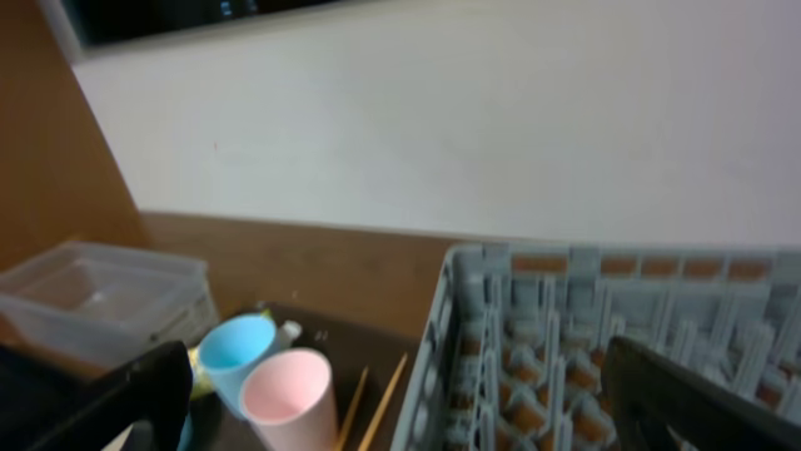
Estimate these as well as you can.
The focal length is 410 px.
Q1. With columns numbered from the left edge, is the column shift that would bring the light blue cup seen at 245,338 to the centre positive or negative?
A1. Positive

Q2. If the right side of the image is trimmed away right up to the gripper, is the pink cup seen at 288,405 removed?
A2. No

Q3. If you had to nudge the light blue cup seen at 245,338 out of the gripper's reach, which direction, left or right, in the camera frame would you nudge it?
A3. Left

